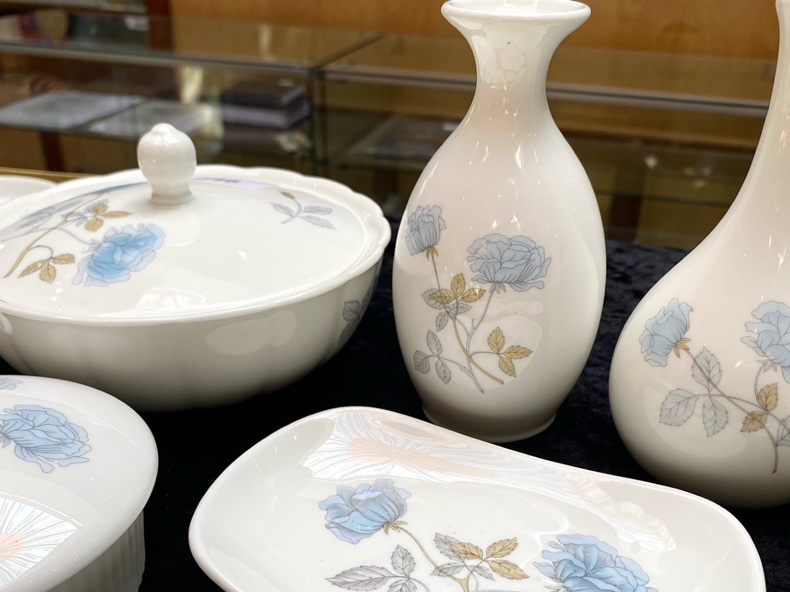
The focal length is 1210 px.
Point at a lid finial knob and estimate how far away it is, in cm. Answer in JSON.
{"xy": [167, 163], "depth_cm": 39.7}
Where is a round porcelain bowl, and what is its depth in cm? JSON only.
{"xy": [180, 335], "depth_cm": 36.5}
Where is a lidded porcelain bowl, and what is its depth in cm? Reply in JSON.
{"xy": [174, 278], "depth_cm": 38.0}
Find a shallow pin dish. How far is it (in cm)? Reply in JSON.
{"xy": [489, 571], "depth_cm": 35.1}
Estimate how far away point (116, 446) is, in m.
0.324
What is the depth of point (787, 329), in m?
0.342
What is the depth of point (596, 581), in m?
0.346
